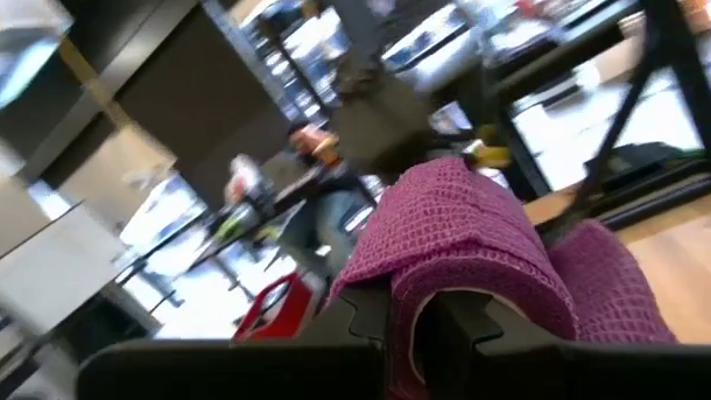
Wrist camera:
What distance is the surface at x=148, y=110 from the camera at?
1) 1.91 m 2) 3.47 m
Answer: 2
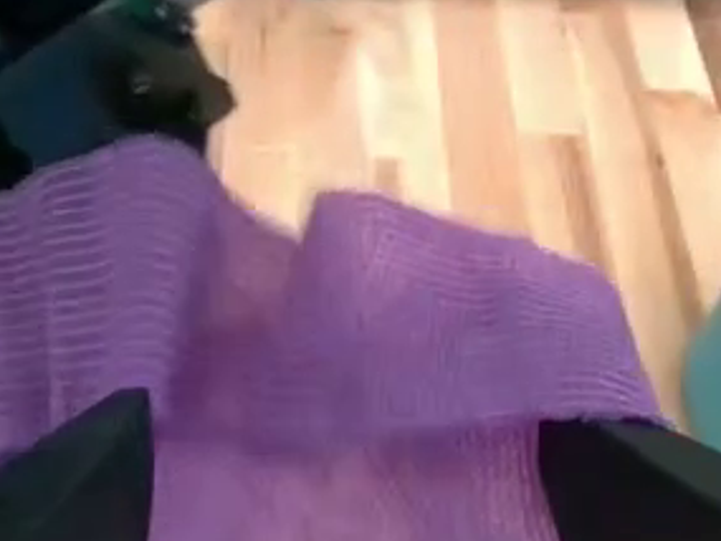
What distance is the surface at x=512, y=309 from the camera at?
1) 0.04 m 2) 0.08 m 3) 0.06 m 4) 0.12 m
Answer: 4
